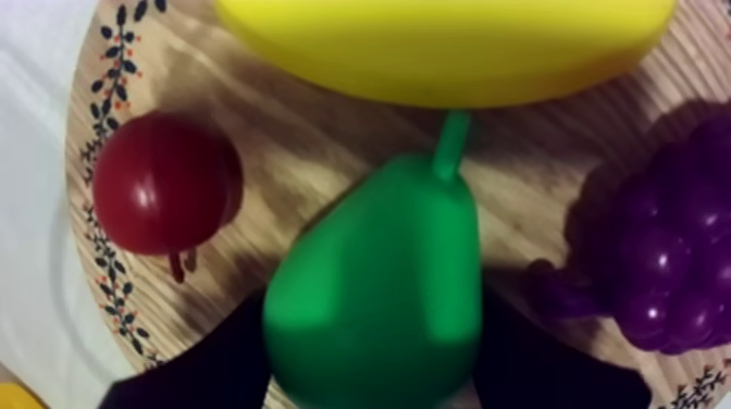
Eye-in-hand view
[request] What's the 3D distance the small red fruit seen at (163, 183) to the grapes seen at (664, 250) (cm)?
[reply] 14.1 centimetres.
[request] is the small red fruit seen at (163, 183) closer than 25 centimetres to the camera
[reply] Yes.
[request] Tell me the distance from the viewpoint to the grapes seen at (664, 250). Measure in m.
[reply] 0.088 metres.
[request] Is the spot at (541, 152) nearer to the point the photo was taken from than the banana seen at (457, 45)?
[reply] No.
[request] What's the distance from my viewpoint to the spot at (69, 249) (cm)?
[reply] 19.5 centimetres.
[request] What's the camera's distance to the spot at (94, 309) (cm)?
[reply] 20.2 centimetres.
